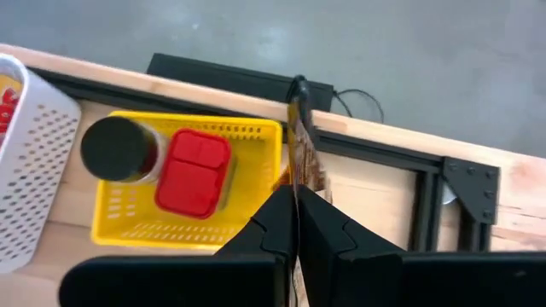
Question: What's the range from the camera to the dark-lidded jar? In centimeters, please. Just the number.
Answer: 17.9

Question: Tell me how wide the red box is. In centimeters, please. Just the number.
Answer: 4.7

